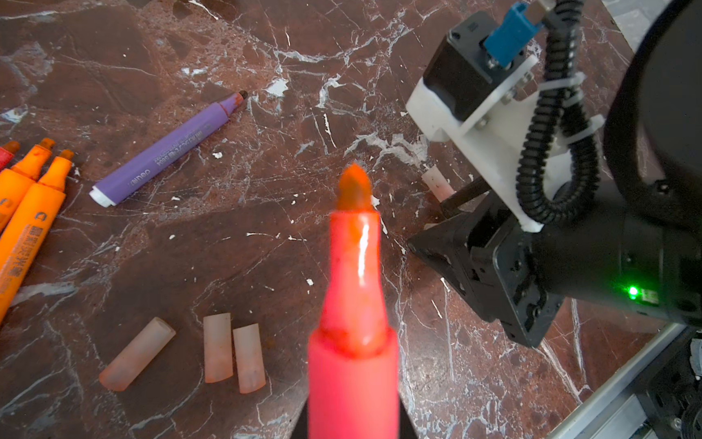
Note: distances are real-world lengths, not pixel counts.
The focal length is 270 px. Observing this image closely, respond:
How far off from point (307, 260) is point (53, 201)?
158 millimetres

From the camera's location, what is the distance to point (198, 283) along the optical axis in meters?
0.18

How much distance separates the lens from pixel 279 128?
0.23 meters

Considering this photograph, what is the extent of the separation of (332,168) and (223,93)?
104 millimetres

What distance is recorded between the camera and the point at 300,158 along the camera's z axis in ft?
0.76

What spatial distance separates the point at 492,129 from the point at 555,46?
3.6 cm

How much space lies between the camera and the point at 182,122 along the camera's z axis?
0.21 meters

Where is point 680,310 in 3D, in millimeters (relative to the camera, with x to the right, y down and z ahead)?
(122, 31, 99)

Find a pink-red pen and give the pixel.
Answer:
(354, 285)

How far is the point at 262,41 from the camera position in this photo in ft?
0.83

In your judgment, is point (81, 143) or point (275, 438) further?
point (81, 143)

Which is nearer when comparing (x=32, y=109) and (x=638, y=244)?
(x=638, y=244)

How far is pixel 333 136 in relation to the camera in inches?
9.60

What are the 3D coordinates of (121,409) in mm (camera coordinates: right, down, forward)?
(-131, 101, 157)

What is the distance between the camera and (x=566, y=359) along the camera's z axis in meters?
0.24

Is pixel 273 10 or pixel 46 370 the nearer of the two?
pixel 46 370

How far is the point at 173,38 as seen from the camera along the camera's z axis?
0.754ft

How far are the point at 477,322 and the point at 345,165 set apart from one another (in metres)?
0.17
